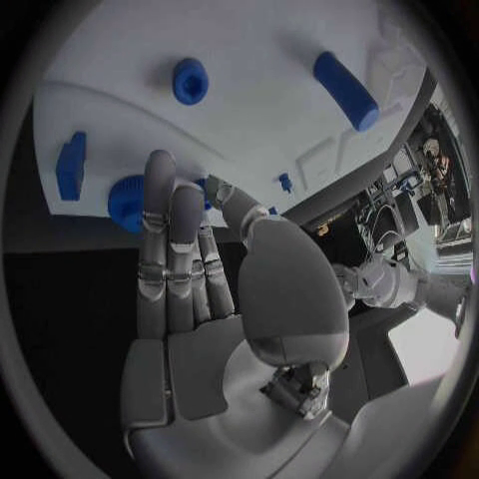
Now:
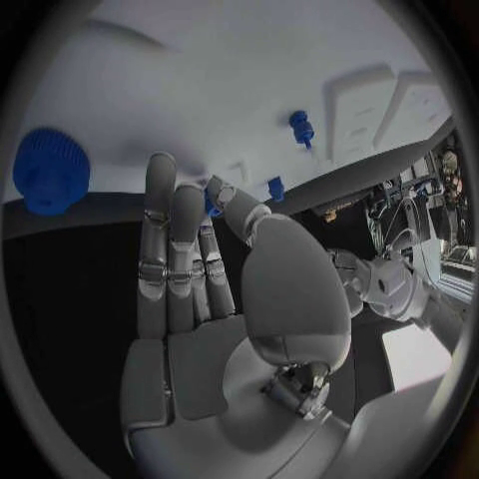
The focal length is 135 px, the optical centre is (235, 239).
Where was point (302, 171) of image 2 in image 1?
[290, 200]
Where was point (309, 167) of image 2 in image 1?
[294, 197]
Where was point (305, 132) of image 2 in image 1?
[288, 185]
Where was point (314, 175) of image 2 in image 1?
[299, 200]
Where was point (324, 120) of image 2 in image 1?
[299, 172]
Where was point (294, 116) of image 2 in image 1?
[282, 176]
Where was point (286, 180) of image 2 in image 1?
[280, 206]
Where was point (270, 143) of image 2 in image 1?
[269, 190]
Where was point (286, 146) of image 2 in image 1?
[278, 189]
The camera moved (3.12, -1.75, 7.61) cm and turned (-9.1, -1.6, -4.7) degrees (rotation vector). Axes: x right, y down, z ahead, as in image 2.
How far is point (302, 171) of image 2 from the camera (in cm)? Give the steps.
Match in image 1: (290, 200)
Lens distortion: too large to triangulate
Depth ≈ 16.5 cm
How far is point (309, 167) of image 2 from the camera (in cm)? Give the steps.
Match in image 1: (294, 197)
Lens distortion: too large to triangulate
Depth ≈ 15.6 cm
